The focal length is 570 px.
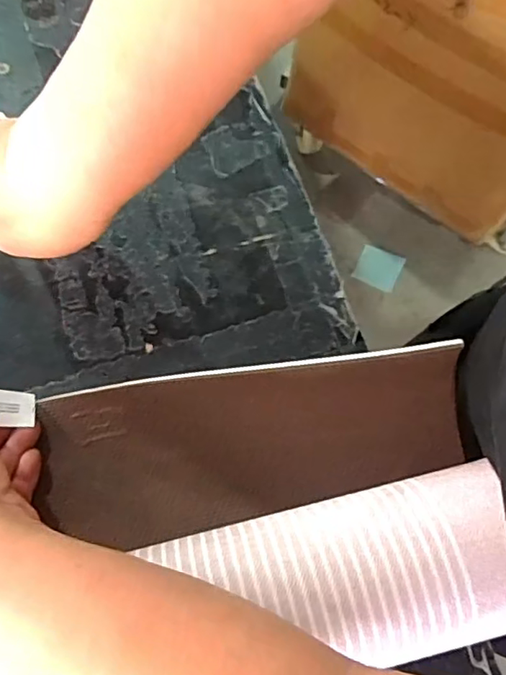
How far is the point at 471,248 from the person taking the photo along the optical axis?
1.435 meters

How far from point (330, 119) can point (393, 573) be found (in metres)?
1.028

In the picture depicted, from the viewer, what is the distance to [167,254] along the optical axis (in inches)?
17.81

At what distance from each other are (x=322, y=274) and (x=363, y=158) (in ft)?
2.880

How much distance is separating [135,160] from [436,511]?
24.9cm

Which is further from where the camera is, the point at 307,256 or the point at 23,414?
the point at 307,256

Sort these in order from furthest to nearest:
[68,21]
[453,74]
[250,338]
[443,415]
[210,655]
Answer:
[453,74] → [68,21] → [250,338] → [443,415] → [210,655]

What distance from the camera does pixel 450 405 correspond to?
1.254 ft

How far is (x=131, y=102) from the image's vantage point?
267 millimetres

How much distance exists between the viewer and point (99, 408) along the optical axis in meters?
0.388

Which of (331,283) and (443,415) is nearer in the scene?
(443,415)

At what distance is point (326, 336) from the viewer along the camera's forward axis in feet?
1.430

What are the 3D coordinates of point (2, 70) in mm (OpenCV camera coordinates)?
(-216, -225, 503)

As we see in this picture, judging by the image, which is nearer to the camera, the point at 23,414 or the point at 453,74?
the point at 23,414

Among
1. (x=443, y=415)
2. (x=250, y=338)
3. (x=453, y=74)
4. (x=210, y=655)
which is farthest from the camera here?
(x=453, y=74)

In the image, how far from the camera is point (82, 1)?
1.764ft

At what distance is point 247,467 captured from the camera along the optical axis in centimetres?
38.8

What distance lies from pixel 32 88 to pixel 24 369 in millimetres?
253

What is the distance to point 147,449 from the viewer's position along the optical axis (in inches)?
15.21

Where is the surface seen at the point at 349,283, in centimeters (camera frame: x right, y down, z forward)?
(22.9, -12.2, 142.4)

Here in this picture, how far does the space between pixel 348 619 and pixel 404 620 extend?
0.032m

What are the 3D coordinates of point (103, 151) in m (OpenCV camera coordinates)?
(-0.072, -0.086, 0.277)

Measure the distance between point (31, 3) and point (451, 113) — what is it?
70.4cm
